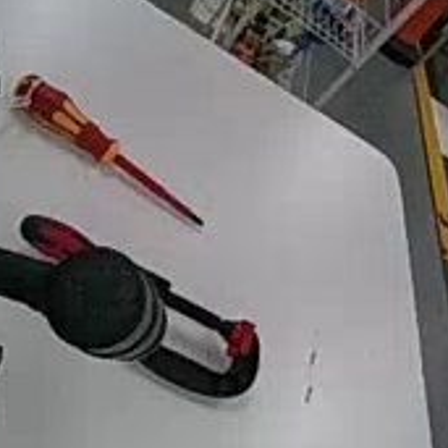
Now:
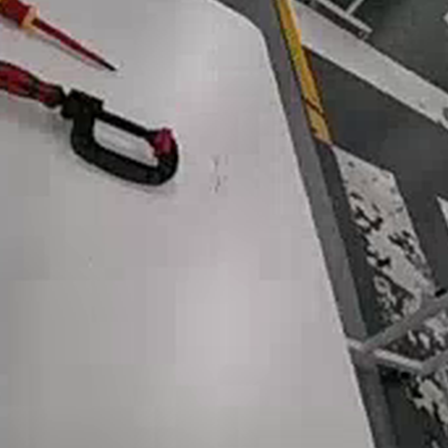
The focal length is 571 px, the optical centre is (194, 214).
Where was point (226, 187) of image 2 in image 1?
[318, 397]
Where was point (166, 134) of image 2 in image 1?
[247, 329]
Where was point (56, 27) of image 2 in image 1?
[140, 167]
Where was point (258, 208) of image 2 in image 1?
[356, 431]
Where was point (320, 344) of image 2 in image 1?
out of view
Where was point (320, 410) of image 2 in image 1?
out of view
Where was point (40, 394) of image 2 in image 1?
out of view
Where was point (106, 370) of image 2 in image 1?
out of view
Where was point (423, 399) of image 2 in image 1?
out of view
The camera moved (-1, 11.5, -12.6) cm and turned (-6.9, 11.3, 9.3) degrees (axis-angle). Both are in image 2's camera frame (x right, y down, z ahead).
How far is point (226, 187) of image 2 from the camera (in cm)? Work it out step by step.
Same point in image 1: (318, 397)
Lens distortion: small
With the camera's turn undone = (318, 397) rotated by (6.9, -11.3, -9.3) degrees = (223, 308)
Disparity in y = 308 - 187 = 121 px
Pixels from centre = 308 - 214 = 94 px
Depth = (focal length · move down - pixels from centre · move ahead) / disparity = (571 · 11.5 - 94 · (-12.6)) / 121 = (6566.5 - (-1184.4)) / 121 = 7750.9 / 121 = 64.1 cm
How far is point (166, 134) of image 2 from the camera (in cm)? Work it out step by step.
Same point in image 1: (247, 329)
Lens distortion: small
With the camera's turn undone = (247, 329) rotated by (6.9, -11.3, -9.3) degrees = (147, 258)
Disparity in y = 258 - 134 = 124 px
Pixels from centre = 258 - 214 = 44 px
Depth = (focal length · move down - pixels from centre · move ahead) / disparity = (571 · 11.5 - 44 · (-12.6)) / 124 = (6566.5 - (-554.4)) / 124 = 7120.9 / 124 = 57.4 cm
